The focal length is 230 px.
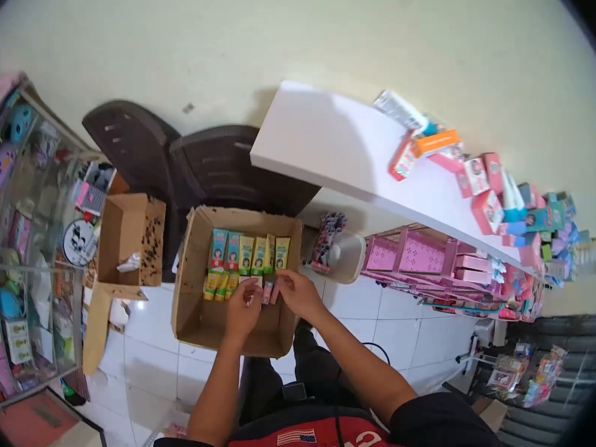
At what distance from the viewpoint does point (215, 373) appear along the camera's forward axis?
0.347 metres

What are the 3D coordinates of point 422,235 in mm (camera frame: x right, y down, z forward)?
(520, 51, 860)

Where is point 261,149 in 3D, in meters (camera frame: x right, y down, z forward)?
(-0.050, -0.103, 0.304)

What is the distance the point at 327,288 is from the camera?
1293 mm

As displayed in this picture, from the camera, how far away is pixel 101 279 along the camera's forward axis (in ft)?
1.901

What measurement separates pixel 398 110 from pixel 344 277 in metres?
0.918

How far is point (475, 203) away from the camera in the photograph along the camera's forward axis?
31.6 cm

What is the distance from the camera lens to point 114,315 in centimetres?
91.4

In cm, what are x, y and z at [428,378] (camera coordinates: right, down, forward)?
(115.9, 134.1, 140.9)

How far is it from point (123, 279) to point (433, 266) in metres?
1.290

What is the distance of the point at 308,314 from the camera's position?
1.405ft

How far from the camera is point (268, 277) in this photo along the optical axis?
0.807 m

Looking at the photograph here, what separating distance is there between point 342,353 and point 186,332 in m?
0.463

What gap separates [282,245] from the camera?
34.03 inches

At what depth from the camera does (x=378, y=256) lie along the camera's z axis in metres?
1.095
